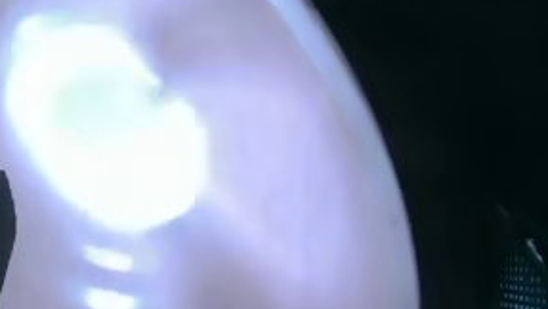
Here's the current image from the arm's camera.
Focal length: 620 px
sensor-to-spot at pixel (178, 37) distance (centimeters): 13.5
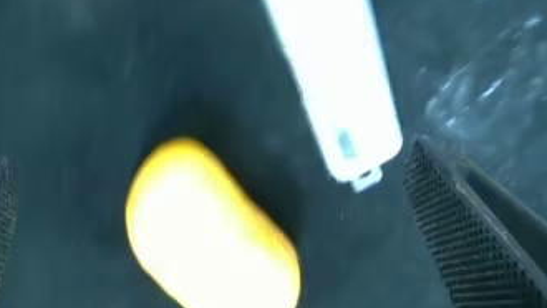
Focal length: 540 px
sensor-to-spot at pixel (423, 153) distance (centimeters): 12.3
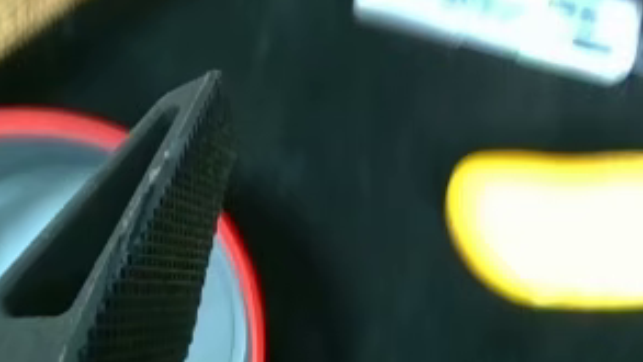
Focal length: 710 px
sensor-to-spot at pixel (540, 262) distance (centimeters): 25.3
